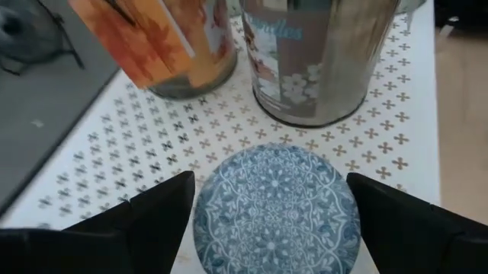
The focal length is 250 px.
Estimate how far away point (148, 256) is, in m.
0.069
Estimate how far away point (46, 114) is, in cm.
159.2
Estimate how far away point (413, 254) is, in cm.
6.9
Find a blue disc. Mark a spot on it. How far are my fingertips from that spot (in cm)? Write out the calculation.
Where the fingertips would meet: at (269, 183), depth ≈ 11.0 cm
Blue disc: at (276, 199), depth ≈ 9.4 cm
Ahead = object depth - fingertip depth = 9.4 - 11.0 = -1.6 cm
Right of the fingertips ≈ 0.1 cm
Down from the fingertips ≈ 0.4 cm
Distance = √(ahead² + right² + down²) = √((-1.6)² + 0.1² + 0.4²) = 1.7 cm
